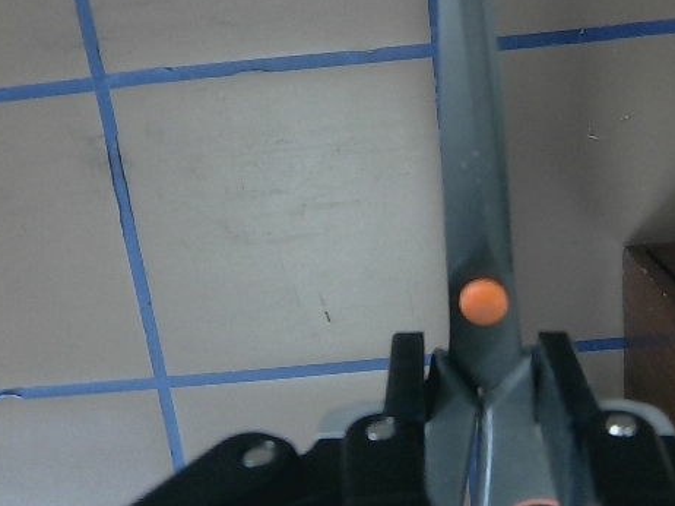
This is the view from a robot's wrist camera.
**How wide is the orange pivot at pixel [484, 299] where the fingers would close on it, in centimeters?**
1

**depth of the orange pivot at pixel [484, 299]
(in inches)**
6

